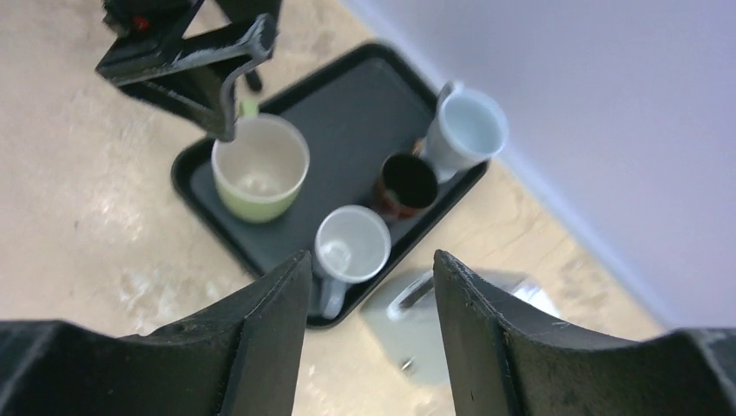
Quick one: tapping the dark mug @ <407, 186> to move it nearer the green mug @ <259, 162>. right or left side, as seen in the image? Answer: Right.
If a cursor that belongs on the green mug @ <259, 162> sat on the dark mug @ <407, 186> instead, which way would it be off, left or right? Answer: Right.
